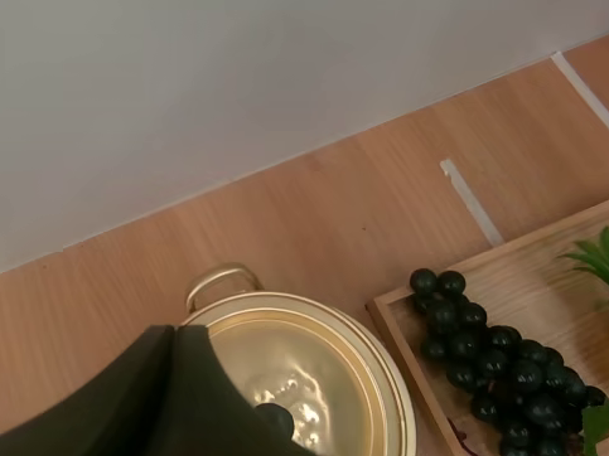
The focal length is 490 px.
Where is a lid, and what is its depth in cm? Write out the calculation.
Location: (293, 352)
Endpoints: (286, 409), (368, 331)
Size in pixels = √((368 - 286)² + (409 - 331)²) = 113 px
Physical size ≈ 8.3 cm
Distance = focal length · physical size / size in pixels = 490 · 8.3 / 113 = 36.0 cm
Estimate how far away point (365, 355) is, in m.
0.36
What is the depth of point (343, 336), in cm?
36.0
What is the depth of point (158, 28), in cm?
31.7
